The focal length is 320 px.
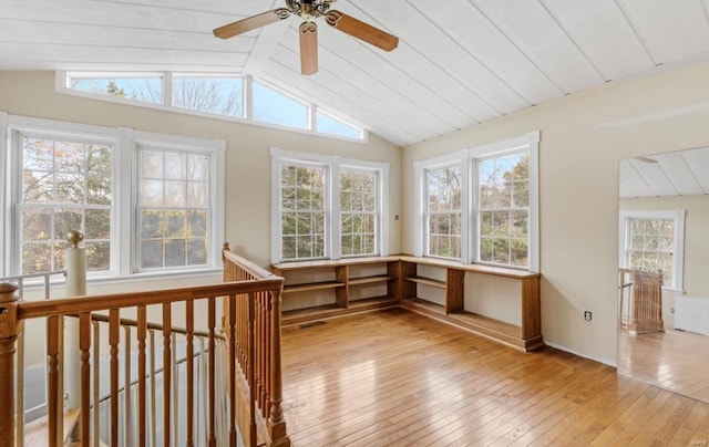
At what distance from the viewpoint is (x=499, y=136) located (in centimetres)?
412

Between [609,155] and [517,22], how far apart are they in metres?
1.59

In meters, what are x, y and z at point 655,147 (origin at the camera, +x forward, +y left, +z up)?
(2.84, -2.63, 0.66)

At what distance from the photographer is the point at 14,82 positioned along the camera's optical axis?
10.3 feet

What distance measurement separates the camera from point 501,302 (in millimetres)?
4152

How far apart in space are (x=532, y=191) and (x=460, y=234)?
4.05ft

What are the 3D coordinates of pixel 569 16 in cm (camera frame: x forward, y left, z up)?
(244, -162, 156)

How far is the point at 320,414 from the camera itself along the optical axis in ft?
7.75

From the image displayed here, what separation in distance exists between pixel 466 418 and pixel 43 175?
4.51 m

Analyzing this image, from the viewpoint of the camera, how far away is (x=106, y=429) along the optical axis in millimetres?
3045

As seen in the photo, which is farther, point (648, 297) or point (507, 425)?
point (648, 297)

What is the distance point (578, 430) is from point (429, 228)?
346 cm

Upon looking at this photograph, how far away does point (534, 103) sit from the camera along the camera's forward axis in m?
3.66

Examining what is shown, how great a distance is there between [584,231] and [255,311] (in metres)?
3.27

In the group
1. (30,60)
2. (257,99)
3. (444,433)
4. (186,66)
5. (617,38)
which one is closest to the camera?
(444,433)

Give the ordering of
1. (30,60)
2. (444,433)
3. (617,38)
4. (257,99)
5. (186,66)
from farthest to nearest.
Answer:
(257,99) → (186,66) → (30,60) → (617,38) → (444,433)

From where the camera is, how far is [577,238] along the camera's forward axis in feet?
11.1

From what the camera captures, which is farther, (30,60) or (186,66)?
(186,66)

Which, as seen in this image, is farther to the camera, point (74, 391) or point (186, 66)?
point (186, 66)

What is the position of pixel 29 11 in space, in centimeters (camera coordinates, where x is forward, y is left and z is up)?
(234, 234, 153)

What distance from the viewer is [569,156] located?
3426 millimetres

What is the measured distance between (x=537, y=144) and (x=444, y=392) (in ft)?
9.36

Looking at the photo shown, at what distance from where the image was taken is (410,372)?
9.88 feet
